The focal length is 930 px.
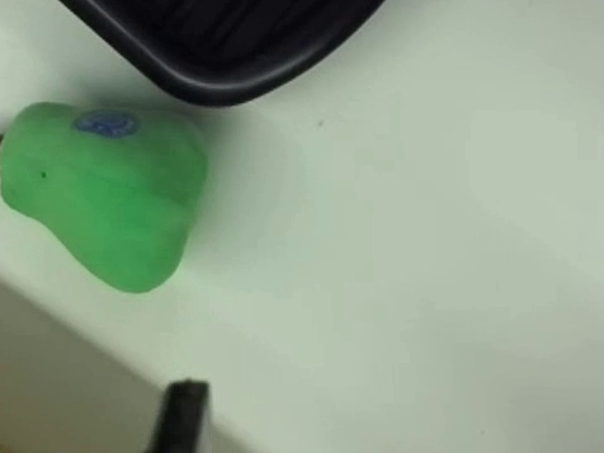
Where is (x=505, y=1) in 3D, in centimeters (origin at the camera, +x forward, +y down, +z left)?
(37.2, -8.7, -7.9)

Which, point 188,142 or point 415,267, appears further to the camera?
point 415,267

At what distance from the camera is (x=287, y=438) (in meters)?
0.397

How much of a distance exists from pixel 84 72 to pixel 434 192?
151 mm

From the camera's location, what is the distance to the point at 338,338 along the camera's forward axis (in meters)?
0.391

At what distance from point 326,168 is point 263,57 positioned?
0.054 m

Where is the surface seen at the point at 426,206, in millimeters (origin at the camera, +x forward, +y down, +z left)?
(382, -8, -51)

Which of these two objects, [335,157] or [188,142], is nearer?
[188,142]

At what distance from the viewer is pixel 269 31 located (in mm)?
375

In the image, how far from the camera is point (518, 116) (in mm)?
376

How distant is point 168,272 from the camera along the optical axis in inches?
13.74

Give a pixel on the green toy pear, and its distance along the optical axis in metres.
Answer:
[107, 189], 0.329 metres

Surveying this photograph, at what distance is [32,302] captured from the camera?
397 mm

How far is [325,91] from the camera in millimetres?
380

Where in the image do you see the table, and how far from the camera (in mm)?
(603, 254), 380 mm

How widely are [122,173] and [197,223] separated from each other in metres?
0.067

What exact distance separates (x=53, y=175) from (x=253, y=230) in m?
0.088

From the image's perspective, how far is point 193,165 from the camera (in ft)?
1.133

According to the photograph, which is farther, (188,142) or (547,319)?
(547,319)
